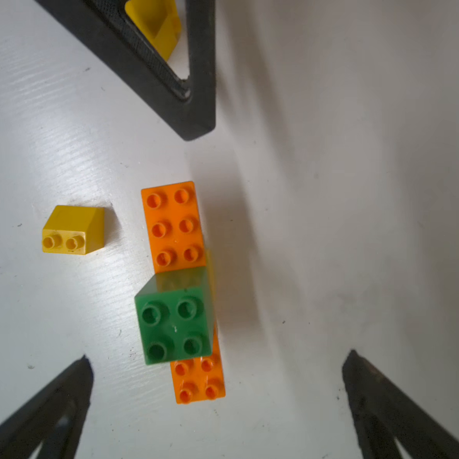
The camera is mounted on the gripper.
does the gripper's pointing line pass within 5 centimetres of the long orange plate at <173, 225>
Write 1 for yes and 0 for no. 1
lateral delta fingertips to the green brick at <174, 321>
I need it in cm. Left 1.8 centimetres.
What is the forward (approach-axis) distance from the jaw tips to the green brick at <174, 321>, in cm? 2.7 centimetres.
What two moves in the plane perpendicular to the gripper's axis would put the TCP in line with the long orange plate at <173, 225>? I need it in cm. Left 2.4 centimetres, then up 2.1 centimetres.
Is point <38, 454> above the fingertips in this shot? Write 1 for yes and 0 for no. 0.
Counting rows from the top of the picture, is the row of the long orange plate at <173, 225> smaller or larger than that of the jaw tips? Smaller.
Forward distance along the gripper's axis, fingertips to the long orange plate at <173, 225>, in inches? 3.0 inches.
